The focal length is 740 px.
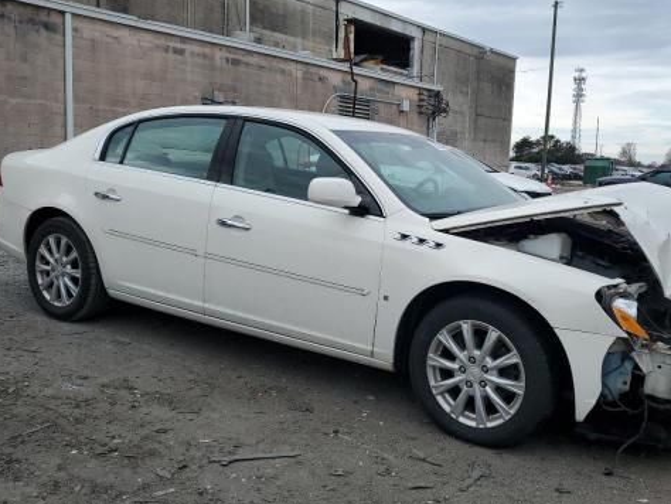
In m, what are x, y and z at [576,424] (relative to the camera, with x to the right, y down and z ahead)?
(1.17, 0.83, 3.49)

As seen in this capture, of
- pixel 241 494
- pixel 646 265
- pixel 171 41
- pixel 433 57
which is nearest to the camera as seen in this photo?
pixel 241 494

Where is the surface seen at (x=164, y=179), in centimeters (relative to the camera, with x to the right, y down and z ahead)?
(-106, -46, 469)

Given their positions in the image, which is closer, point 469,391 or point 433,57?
point 469,391

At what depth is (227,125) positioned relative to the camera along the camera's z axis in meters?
4.61

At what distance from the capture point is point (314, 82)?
784 inches

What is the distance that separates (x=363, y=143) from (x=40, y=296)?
2672mm

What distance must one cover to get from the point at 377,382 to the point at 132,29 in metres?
12.6

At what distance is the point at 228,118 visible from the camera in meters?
4.62

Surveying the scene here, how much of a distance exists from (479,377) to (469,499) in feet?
2.10

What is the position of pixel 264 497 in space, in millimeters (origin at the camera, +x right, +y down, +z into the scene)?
(-291, 1005, 3017)

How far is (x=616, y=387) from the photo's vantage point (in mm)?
3253

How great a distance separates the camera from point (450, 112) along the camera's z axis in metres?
37.0

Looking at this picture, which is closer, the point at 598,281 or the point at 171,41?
the point at 598,281

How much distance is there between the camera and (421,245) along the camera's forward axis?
369cm

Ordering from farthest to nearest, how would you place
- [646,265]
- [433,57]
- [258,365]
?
[433,57] > [258,365] > [646,265]

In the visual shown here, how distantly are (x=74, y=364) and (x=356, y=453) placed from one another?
196 centimetres

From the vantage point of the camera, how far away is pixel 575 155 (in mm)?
77004

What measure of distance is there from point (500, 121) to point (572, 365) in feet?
133

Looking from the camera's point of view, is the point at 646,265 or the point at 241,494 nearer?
the point at 241,494

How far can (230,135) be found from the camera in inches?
179

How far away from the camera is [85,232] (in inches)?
199

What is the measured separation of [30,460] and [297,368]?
5.69 ft
